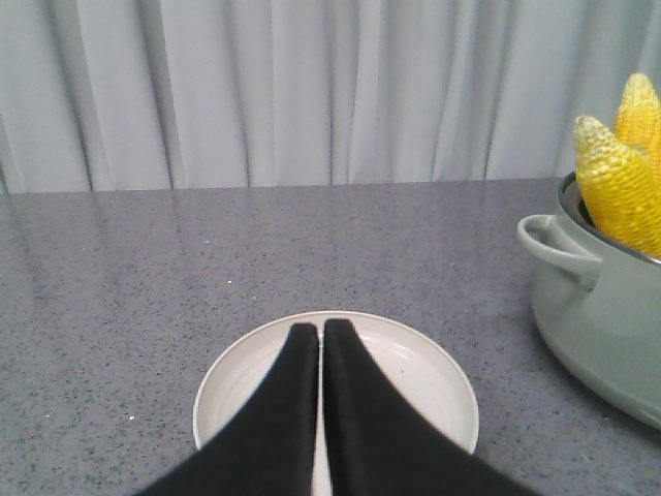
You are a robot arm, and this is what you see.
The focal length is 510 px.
> How far off are the gripper fingertips from the white plate at [420, 369] in centimetres? A rough figure will do. Say it as you would aloud.
thirty centimetres
> How far off are the gripper fingertips from the pale green electric pot at [595, 286] in centimetres? A rough figure will do. Say it as you would aloud.
twenty-nine centimetres
> How far off are the gripper fingertips from the corn at [621, 191] in centimetres? A rough figure will do. Say it as you would aloud.
twenty-nine centimetres
